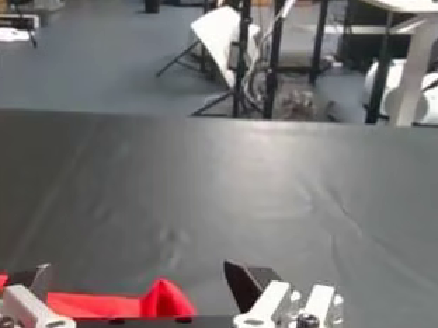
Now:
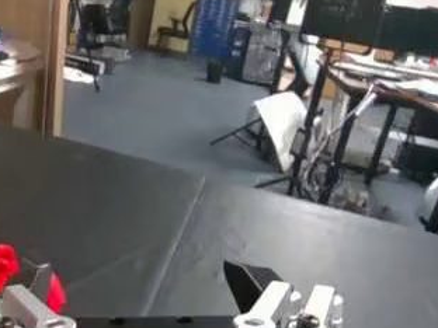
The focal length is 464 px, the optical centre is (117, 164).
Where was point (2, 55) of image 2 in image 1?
out of view
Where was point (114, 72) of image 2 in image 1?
[50, 22]
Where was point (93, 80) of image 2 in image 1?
[29, 36]
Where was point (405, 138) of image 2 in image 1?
[342, 30]
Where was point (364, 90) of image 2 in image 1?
out of view
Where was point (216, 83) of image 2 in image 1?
[155, 12]
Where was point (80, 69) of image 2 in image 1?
[14, 27]
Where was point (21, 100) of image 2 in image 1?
out of view
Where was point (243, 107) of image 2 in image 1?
[184, 31]
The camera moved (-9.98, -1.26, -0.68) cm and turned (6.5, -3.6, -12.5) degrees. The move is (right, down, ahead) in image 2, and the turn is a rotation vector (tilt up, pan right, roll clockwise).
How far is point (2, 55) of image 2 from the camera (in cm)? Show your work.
In image 1: out of view, so can't triangulate
Depth by eye ~ 114.6 cm
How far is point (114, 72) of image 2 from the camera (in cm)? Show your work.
In image 1: (50, 22)
Lens distortion: small
Without the rotation = (50, 22) rotated by (-6.5, 3.6, 12.5) degrees = (106, 71)
Disparity in x = 106 - 114 = -8 px, too small to triangulate
Depth by eye ~ 542.3 cm
